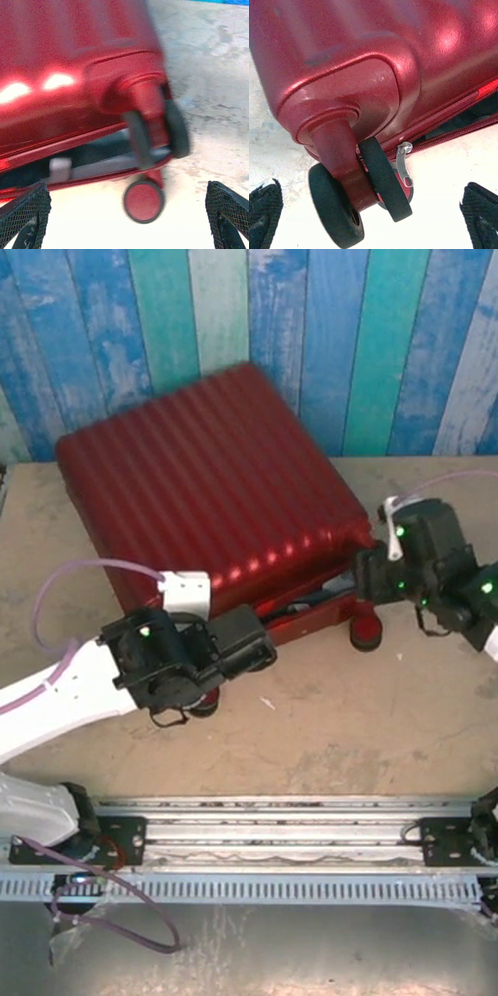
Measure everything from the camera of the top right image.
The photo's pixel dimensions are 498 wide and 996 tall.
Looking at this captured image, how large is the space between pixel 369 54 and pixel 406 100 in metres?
0.040

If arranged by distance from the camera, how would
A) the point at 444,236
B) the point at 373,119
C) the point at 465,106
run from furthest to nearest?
the point at 444,236 → the point at 465,106 → the point at 373,119

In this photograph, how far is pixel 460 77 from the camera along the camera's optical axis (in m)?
0.158

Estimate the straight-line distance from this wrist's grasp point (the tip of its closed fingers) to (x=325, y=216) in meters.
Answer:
0.035

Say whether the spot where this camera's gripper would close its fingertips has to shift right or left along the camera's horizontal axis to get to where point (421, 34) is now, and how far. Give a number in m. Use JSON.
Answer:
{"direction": "right", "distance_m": 0.032}

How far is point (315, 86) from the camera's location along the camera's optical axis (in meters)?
0.109

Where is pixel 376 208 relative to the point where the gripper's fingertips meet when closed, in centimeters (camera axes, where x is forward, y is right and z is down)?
(21.4, 0.6, 9.6)

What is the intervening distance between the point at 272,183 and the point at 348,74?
0.996 ft

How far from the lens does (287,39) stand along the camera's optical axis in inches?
4.59

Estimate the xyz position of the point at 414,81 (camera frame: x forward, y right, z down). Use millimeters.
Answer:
(125, 25, -27)

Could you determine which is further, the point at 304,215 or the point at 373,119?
the point at 304,215

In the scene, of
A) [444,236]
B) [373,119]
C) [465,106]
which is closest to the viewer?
[373,119]

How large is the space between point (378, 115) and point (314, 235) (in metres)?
0.264

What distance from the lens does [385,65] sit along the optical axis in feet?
0.376

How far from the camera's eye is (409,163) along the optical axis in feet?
1.064

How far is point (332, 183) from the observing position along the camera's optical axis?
4.63 inches

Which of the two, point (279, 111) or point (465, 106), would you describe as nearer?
point (279, 111)

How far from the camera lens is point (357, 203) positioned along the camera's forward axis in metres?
0.124

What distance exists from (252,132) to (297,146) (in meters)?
0.095

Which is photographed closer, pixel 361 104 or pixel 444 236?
pixel 361 104

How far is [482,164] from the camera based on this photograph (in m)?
0.312

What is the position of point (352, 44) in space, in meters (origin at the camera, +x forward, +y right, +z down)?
(0.112, -0.012, -0.044)

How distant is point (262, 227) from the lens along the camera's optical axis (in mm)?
82

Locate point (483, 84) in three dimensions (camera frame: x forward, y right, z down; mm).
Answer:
(210, 113, -41)

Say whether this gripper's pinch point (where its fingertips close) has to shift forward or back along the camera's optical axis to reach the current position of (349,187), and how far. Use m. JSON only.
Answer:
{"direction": "forward", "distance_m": 0.026}

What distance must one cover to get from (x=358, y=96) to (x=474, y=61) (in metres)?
0.095

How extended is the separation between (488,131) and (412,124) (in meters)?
0.194
